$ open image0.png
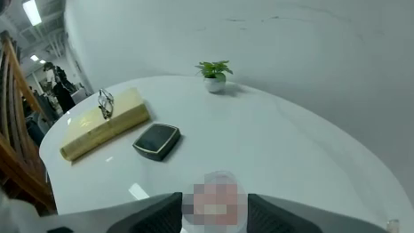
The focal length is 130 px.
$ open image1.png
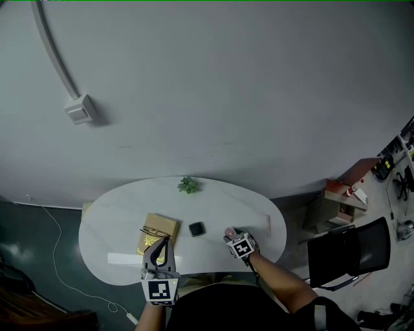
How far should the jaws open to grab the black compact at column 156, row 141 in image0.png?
7.1 centimetres
